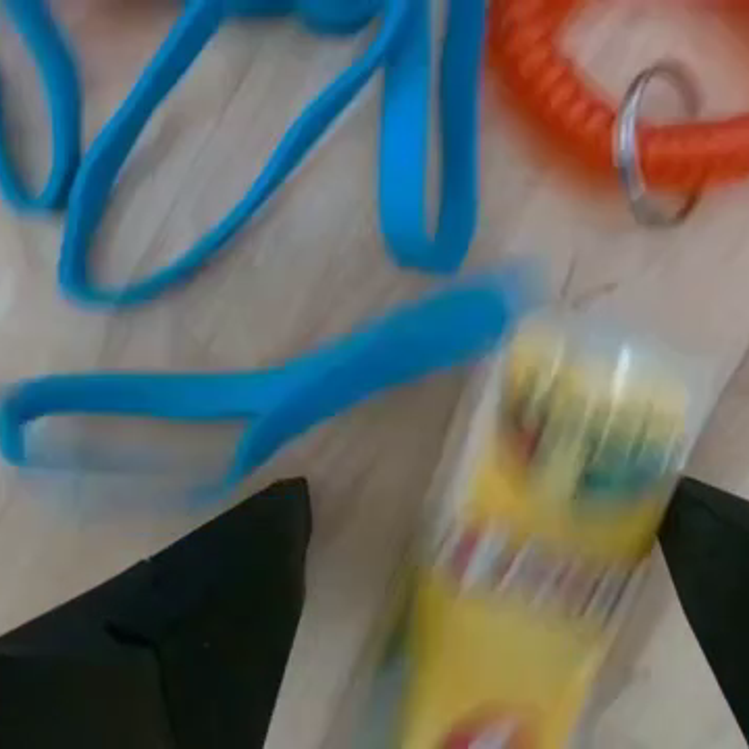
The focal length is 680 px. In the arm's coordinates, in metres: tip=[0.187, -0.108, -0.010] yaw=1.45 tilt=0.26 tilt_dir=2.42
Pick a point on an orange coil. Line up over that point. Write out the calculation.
Orange coil: at (698, 155)
Where the gripper would land: (485, 498)
Gap right in the picture ≈ 0.032 m
Gap up in the picture ≈ 0.054 m
Picture right, in the arm's axes = (cos(yaw), sin(yaw)) = (cos(1.45), sin(1.45)) = (0.121, 0.993)
Picture up, in the arm's axes = (-sin(yaw), cos(yaw)) = (-0.993, 0.121)
Move = gap right · picture right + gap up · picture up = 0.032 · (0.121, 0.993) + 0.054 · (-0.993, 0.121) = (-0.050, 0.038) m
Goal = tip + move = (0.187, -0.108) + (-0.050, 0.038) = (0.137, -0.070) m
Length of the move = √((-0.050)² + 0.038²) = 0.063 m
Lined up to begin with (within 0.02 m)? 0.063 ≥ 0.02, so no
